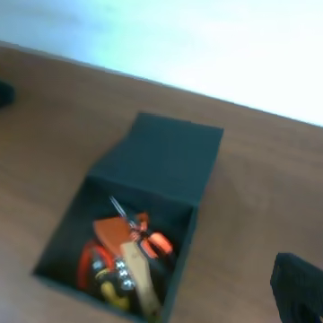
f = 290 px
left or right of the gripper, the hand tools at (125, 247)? Left.
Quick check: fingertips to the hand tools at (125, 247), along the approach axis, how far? 29.8 centimeters.
